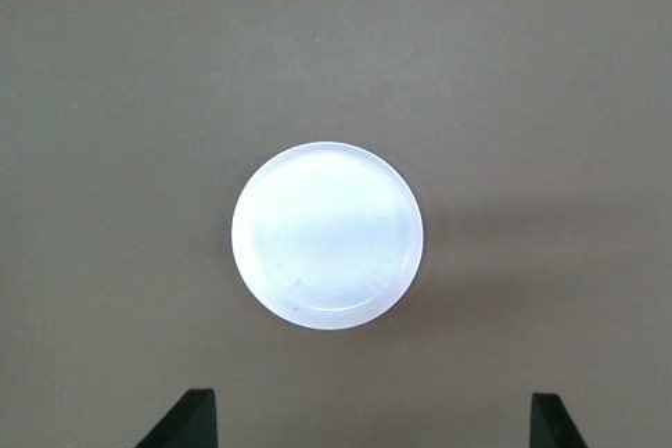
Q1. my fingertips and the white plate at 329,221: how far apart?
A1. 15.0 in

